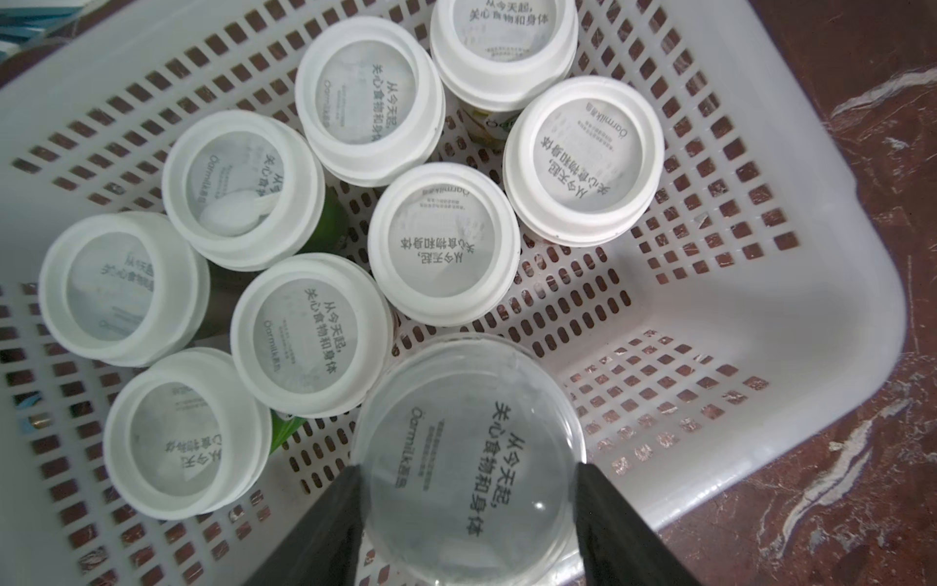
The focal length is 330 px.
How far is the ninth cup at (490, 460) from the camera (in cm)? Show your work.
True span ≈ 6.7 cm
Opposite edges: (352, 460), (583, 460)
Span in pixels = 583 - 352 = 231 px
Depth = focal length · true span / span in pixels = 330 · 6.7 / 231 = 9.6 cm
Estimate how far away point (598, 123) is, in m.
0.153
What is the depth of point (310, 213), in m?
0.157
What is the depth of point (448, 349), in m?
0.098
